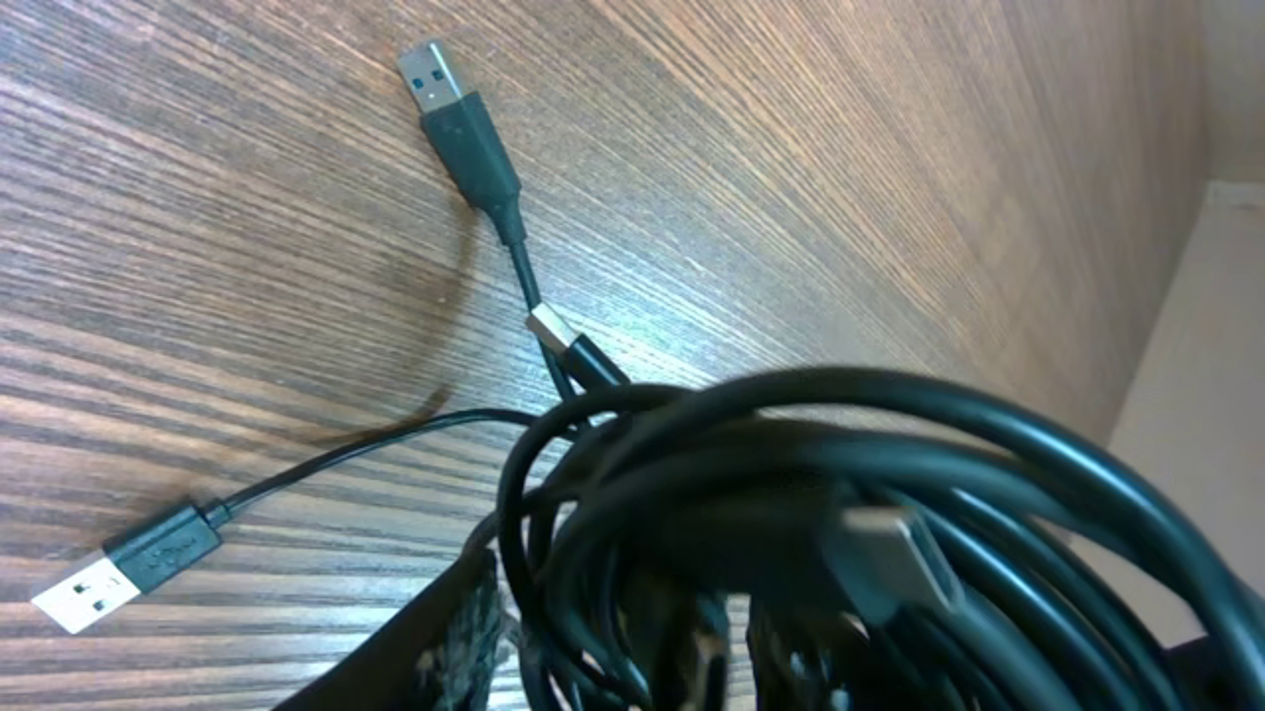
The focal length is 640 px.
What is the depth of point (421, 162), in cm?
15.4
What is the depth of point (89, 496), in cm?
12.8
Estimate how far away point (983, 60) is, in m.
0.323
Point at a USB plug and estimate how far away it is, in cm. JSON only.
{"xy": [155, 550], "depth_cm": 13.5}
